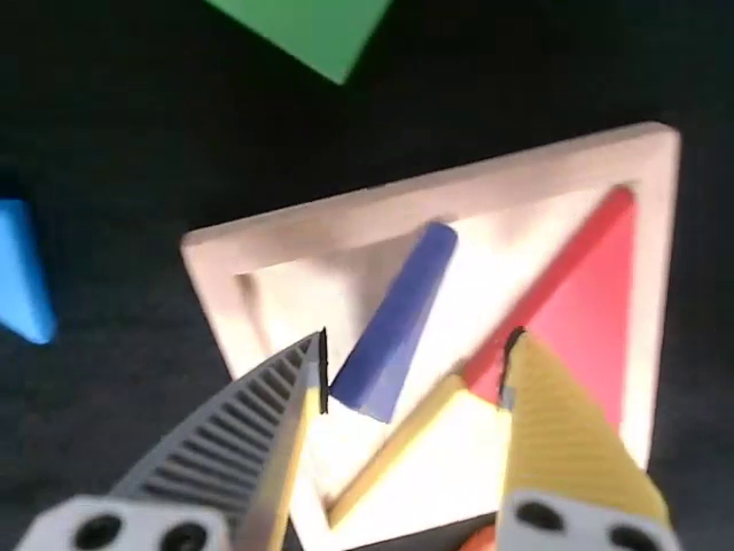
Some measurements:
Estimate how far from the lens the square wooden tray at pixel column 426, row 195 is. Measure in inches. Roughly 5.4 in
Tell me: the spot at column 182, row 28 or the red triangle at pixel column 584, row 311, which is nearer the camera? The spot at column 182, row 28
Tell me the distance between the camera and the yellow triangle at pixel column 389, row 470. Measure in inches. Roughly 6.9 in
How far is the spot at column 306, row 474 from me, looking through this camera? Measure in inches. Roughly 6.9 in
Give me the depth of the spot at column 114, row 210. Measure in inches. Roughly 5.2 in
